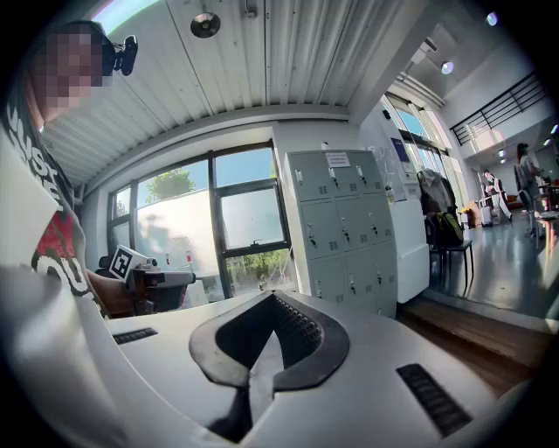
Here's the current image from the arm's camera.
How far is point (362, 160) from me, looking through this camera?
Answer: ~3.5 ft
Report the depth value at point (196, 200).
Answer: ~5.6 ft
Estimate the camera's range to point (252, 256).
Answer: ~5.5 ft
For this image, determine the depth of point (158, 232).
Answer: ~5.4 ft
Depth reading at point (171, 169)?
Answer: ~5.6 ft
Where along the depth axis is point (196, 237), counting from the camera?
Answer: ~5.5 ft
